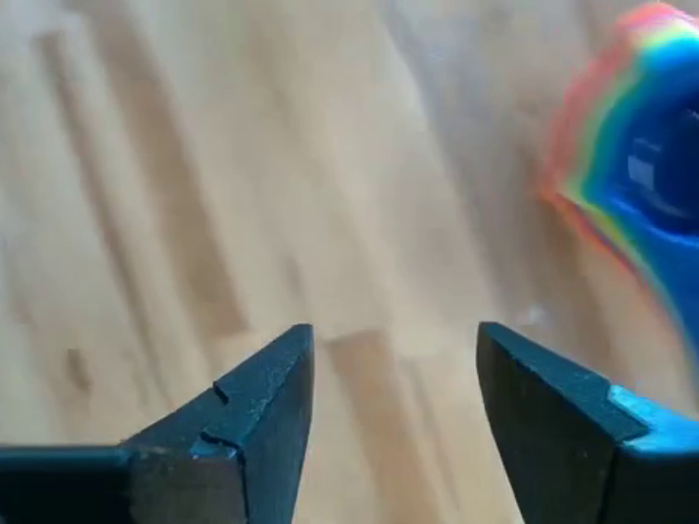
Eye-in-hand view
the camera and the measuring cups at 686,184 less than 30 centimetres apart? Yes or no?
yes
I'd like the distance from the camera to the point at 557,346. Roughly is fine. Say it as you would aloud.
twenty-five centimetres
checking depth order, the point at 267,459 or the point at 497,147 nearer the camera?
the point at 267,459
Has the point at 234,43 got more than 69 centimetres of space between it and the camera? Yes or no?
no
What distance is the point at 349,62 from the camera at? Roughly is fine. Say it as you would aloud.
twenty-six centimetres
